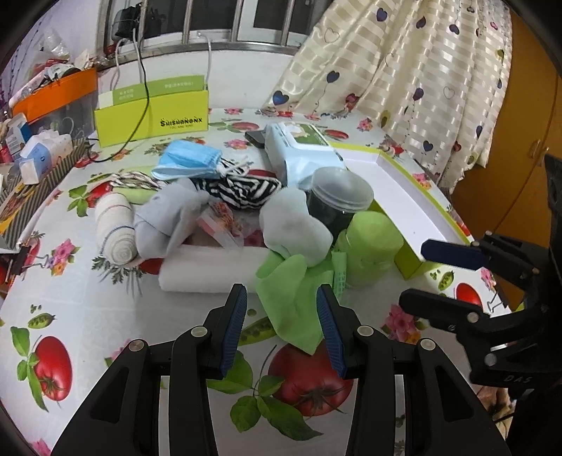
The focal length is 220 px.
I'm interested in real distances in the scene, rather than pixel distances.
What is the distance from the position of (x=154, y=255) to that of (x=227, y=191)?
108mm

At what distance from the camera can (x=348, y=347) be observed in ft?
0.232

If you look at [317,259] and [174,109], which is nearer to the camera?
[317,259]

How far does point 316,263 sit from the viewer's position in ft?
0.645

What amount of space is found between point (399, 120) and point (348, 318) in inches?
29.52

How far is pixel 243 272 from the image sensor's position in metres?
0.173

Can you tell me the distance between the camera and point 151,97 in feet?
1.042

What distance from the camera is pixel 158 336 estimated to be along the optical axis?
0.139 m

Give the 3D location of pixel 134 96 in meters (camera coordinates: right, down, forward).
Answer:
(-0.298, -0.286, 0.300)

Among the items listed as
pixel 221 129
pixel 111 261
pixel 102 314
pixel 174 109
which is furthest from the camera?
pixel 221 129

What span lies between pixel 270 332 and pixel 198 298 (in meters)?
0.067

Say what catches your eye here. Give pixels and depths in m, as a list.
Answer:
- white folded towel (207, 268): 0.171 m
- rolled bandage (114, 228): 0.153 m
- grey sock (165, 218): 0.162 m
- pale sock (293, 228): 0.183 m
- yellow-green box (151, 116): 0.348 m
- green cloth (293, 299): 0.157 m

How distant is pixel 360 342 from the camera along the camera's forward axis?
7.1cm

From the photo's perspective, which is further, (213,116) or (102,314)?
(213,116)

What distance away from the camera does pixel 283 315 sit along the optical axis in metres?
0.152

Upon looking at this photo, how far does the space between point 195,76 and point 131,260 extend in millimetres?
377

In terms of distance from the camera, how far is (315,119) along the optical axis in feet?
1.972

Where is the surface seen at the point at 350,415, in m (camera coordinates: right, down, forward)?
(0.054, 0.138, 0.116)
